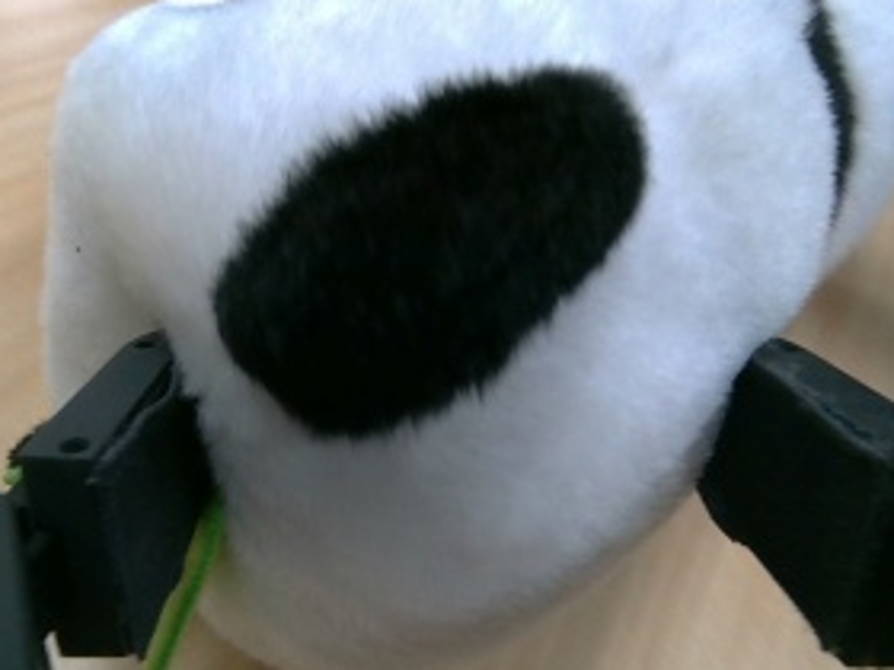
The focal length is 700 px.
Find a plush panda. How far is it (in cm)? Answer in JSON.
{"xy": [464, 202], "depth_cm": 8.6}
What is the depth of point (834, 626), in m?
0.075
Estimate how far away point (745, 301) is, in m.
0.086
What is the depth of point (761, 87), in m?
0.093
